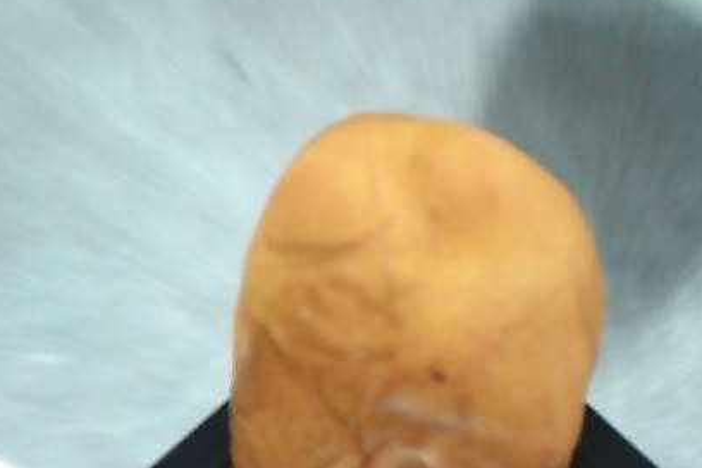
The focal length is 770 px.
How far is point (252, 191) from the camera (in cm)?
19.4
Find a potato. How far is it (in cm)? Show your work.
Location: (422, 305)
Opposite edges: (234, 371), (587, 385)
Apparent size = √((587 − 234)² + (385 − 371)²) = 353 px
Real size ≈ 4.1 cm
Distance from the camera = focal length × real size / apparent size = 770 × 4.1 / 353 = 8.9 cm
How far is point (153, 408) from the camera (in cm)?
21.8
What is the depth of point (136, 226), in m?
0.203
